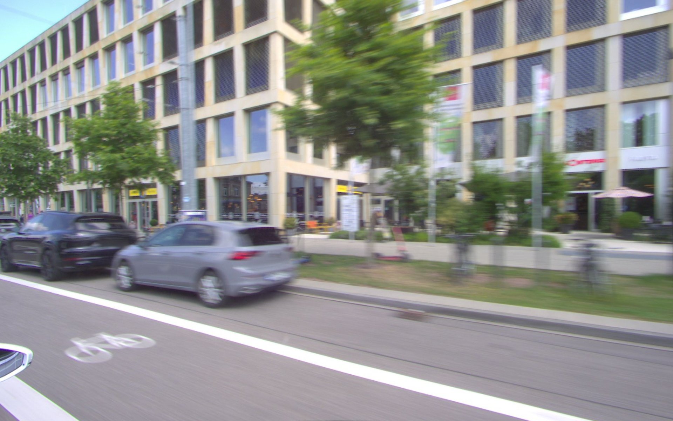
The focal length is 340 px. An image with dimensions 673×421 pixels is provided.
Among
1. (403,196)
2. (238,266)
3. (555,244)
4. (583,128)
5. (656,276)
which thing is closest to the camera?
(238,266)

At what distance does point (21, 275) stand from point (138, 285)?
456 cm

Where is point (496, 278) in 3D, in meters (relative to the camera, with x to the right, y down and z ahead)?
(3.43, 1.28, 7.41)

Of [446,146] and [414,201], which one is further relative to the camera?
[414,201]

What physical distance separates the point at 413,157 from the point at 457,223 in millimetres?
6508

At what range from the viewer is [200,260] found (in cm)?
595

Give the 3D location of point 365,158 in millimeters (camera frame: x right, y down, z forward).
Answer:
(840, -1624, 9990)

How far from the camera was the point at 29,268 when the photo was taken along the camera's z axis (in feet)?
33.4

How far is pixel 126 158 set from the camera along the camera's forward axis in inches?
645

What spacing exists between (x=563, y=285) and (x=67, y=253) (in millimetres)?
11117

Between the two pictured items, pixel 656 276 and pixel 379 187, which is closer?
pixel 656 276

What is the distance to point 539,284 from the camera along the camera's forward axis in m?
7.21

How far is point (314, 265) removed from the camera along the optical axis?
1007 centimetres

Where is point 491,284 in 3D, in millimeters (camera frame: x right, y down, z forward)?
(3357, 1403, 7476)

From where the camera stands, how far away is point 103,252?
8.94m

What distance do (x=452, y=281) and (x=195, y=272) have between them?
5.46 m

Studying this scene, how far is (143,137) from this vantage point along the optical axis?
15881 millimetres

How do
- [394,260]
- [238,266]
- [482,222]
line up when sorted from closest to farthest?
[238,266], [394,260], [482,222]

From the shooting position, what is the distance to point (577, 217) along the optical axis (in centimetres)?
1964

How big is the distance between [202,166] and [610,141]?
24.8 metres

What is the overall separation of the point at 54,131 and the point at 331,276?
40.2 metres

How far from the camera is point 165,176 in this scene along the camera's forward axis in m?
17.5

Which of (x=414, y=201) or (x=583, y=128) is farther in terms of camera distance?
(x=583, y=128)
